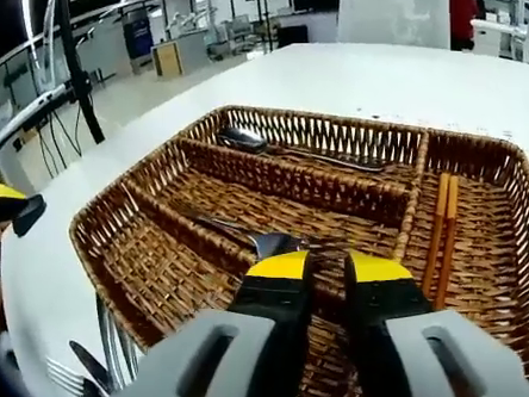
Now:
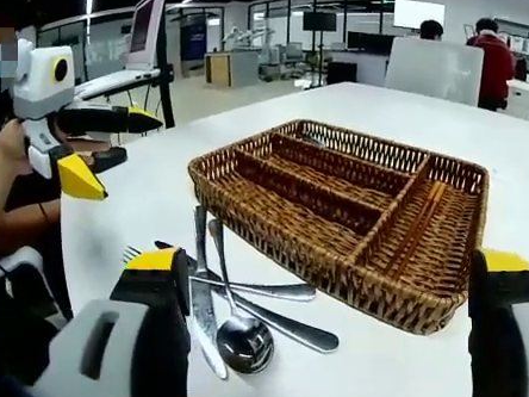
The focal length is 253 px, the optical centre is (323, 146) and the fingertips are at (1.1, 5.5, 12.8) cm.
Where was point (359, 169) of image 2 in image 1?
[313, 184]
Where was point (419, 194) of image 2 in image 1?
[423, 207]
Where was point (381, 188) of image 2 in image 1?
[357, 211]
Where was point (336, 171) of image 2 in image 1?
[278, 187]
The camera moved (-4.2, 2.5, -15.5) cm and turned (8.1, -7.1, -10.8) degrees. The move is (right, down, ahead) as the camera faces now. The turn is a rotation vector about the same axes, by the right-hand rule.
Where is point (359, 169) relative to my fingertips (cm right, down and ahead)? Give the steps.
Same point in image 1: (313, 184)
Lens distortion: small
Without the rotation = (313, 184) rotated by (-8.1, 7.1, 10.8) degrees = (334, 222)
Parallax in y = 222 - 169 = 53 px
Pixels from centre = 222 - 146 = 76 px
Depth = (focal length * move down - pixels from centre * move ahead) / parallax = (253 * 2.5 - 76 * (-15.5)) / 53 = (632.5 - (-1178)) / 53 = 1810.5 / 53 = 34.2 cm
Right of the camera = (x - centre x) * depth / focal length = (359 - 323) * 34.2 / 253 = 4.9 cm
Down from the camera = (y - centre y) * depth / focal length = (169 - 146) * 34.2 / 253 = 3.1 cm
From the fingertips = (right, down, depth) - fingertips = (4.9, 3.1, 34.2) - (1.1, 5.5, 12.8) = (3.8, -2.4, 21.4) cm
Would the fingertips close on that exact spot? no
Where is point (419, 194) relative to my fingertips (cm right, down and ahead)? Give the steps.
Same point in image 1: (423, 207)
Lens distortion: small
Without the rotation = (423, 207) rotated by (-8.1, 7.1, 10.8) degrees = (449, 274)
Parallax in y = 274 - 194 = 80 px
Pixels from centre = 274 - 146 = 128 px
Depth = (focal length * move down - pixels from centre * move ahead) / parallax = (253 * 2.5 - 128 * (-15.5)) / 80 = (632.5 - (-1984)) / 80 = 2616.5 / 80 = 32.7 cm
Right of the camera ≈ 13.3 cm
Down from the camera ≈ 6.7 cm
From the fingertips = (right, down, depth) - fingertips = (13.3, 6.7, 32.7) - (1.1, 5.5, 12.8) = (12.2, 1.2, 19.9) cm
Would the fingertips close on that exact spot? no
